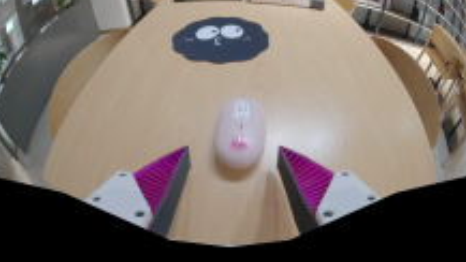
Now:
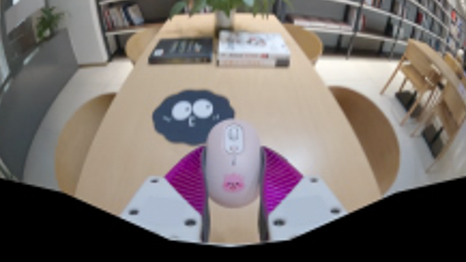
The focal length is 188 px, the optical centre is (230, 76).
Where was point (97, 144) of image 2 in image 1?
[103, 69]
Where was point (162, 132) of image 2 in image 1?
[181, 52]
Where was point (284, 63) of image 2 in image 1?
[319, 5]
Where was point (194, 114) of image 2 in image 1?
[221, 35]
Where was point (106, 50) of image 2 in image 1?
[130, 15]
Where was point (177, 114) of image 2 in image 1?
[201, 36]
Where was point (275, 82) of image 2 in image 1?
[312, 19]
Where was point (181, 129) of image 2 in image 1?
[205, 49]
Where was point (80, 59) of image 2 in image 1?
[102, 25]
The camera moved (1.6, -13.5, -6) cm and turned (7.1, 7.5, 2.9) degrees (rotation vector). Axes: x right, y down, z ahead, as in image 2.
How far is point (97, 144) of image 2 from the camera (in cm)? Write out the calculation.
Same point in image 1: (103, 69)
Lens distortion: too large to triangulate
Depth by eye ≈ 36.4 cm
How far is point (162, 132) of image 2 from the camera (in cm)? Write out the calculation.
Same point in image 1: (181, 52)
Lens distortion: too large to triangulate
Depth by eye ≈ 42.5 cm
